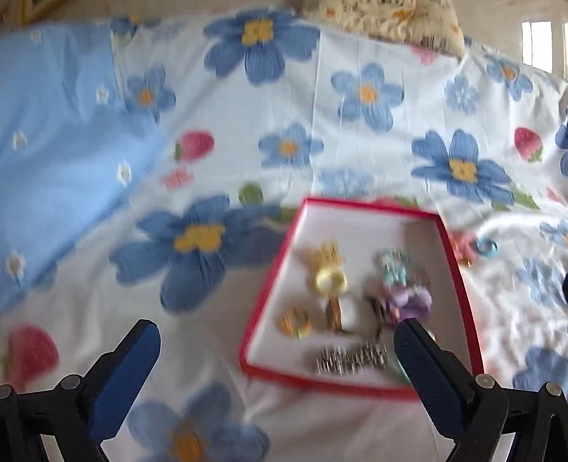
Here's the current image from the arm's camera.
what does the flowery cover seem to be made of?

it looks like it's made of soft fabric.

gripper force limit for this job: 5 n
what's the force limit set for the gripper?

5 n

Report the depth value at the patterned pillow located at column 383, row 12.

Roughly 57.1 cm.

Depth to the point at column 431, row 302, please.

Roughly 30.6 cm.

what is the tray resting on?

the flowery bedding

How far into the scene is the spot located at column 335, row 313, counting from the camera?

Roughly 29.5 cm.

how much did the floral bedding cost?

i can't tell the price of the bedding from the photo.

